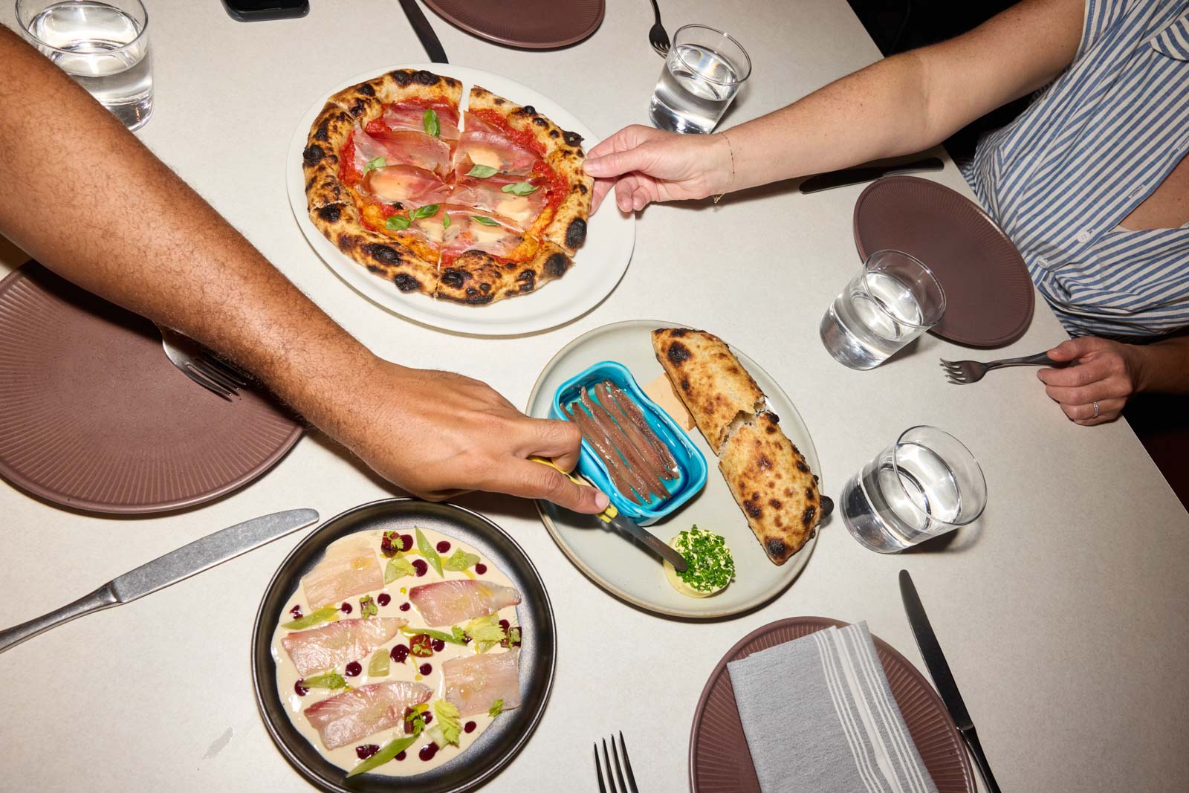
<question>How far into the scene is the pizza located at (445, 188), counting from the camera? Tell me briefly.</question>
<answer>Roughly 72.9 cm.</answer>
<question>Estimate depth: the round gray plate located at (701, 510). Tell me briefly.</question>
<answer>Estimated at 65.3 cm.</answer>
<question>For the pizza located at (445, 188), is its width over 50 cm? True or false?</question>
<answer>false</answer>
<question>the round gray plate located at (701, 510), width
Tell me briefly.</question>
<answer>Looks like 24.1 cm.</answer>
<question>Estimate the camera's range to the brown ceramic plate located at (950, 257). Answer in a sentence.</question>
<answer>It's about 82.9 cm away.</answer>
